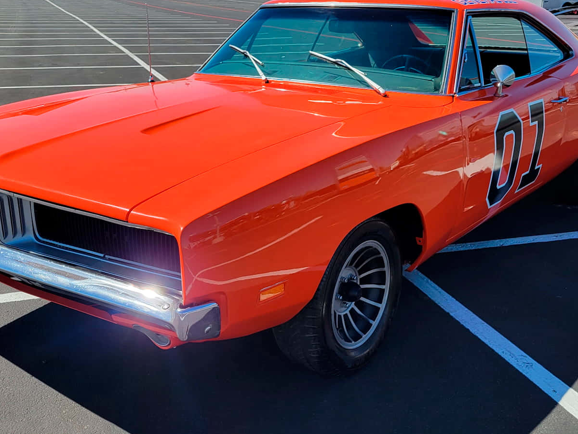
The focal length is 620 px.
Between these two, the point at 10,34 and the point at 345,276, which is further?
the point at 10,34

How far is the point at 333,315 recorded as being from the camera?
266 cm

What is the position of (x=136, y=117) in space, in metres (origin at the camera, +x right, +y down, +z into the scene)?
(-0.71, -0.47, 2.88)

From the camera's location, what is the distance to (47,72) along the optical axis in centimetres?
1105

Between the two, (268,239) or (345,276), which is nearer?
(268,239)

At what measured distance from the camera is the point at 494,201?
3.46 metres

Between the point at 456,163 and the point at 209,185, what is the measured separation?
1375 millimetres

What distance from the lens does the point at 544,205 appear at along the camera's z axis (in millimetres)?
5110

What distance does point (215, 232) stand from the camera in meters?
1.97

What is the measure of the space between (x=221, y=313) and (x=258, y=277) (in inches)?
7.0

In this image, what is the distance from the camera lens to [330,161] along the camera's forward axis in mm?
2346

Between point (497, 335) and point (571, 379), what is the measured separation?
420 millimetres

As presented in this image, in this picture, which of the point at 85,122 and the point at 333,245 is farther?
the point at 85,122

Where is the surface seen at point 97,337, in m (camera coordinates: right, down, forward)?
(-0.95, 0.59, 3.04)

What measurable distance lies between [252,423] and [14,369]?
1128 mm

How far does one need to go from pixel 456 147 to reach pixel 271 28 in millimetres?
1526

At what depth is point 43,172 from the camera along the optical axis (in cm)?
225

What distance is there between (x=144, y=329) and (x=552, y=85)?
2.99m

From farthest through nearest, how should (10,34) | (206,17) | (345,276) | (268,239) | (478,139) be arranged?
(206,17) > (10,34) > (478,139) > (345,276) > (268,239)

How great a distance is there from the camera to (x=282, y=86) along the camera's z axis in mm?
3474

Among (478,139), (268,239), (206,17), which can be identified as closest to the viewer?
(268,239)

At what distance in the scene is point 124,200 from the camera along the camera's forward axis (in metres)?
2.04

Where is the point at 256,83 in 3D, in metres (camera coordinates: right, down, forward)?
(-0.19, -0.76, 3.57)
